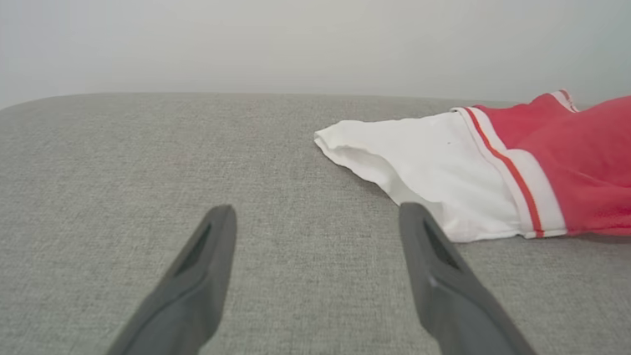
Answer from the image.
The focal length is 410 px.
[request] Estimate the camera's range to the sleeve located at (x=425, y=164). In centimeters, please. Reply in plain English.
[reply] The camera is separated from the sleeve located at (x=425, y=164) by 22.8 cm.
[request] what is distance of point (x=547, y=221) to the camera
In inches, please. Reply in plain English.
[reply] Relative to the camera, point (x=547, y=221) sits at a depth of 8.0 in.
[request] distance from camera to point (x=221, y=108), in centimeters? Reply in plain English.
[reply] The camera sees point (x=221, y=108) at a depth of 33.8 cm.
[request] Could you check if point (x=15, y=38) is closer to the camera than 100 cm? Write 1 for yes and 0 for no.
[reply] 1
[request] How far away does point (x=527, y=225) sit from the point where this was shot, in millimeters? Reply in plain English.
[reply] From the viewpoint of this photo, point (x=527, y=225) is 205 mm away.
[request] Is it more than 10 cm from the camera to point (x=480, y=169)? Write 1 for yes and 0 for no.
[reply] 1
